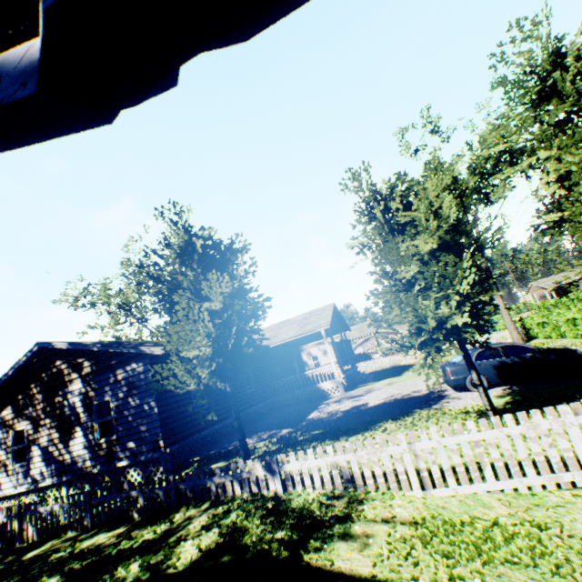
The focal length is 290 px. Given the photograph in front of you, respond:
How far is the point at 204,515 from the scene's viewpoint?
6.09 metres

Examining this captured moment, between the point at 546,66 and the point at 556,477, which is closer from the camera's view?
the point at 556,477

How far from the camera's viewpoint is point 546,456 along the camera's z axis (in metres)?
5.63

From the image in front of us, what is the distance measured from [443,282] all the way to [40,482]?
17.0 m

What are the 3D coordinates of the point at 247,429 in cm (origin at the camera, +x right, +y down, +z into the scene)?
(-205, 658, 1380)

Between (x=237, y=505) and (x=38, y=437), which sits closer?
(x=237, y=505)

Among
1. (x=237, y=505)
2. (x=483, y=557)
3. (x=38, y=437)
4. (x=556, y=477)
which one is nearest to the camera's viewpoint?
(x=483, y=557)

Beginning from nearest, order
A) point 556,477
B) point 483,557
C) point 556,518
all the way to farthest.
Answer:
1. point 483,557
2. point 556,518
3. point 556,477

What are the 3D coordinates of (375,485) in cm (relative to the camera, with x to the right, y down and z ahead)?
(167, 385, 577)

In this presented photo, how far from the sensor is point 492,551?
12.7 ft

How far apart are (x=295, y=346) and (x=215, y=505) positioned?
22619mm

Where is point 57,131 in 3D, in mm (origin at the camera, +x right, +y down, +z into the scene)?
(-512, -350, 638)

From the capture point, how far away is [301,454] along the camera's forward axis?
242 inches

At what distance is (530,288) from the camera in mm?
67750

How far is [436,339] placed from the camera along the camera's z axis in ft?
22.6

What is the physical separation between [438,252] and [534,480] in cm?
454

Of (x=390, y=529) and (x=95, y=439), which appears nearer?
(x=390, y=529)

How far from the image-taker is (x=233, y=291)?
8.95 m

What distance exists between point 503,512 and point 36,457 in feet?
54.4

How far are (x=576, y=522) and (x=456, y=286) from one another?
13.3 ft

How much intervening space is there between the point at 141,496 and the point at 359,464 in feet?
17.7

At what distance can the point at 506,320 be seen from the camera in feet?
87.3

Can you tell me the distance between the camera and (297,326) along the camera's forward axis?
21.8m
